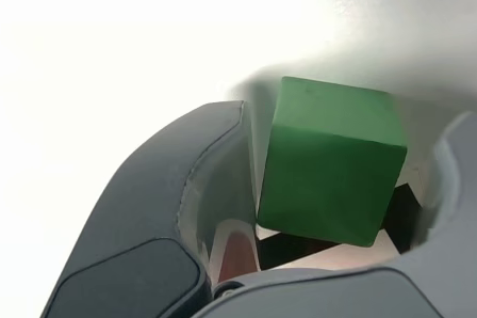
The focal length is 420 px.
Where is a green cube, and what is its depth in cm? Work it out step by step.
Pixel: (331, 158)
Opposite edges: (267, 152), (400, 174)
Size in the image = √((400 − 267)² + (174 − 152)²) = 135 px
Real size ≈ 3.8 cm
Depth = focal length × real size ÷ size in the image = 420 × 3.8 ÷ 135 = 11.8 cm
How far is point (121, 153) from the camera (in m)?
0.185
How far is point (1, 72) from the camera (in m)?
0.174
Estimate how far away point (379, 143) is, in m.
0.113
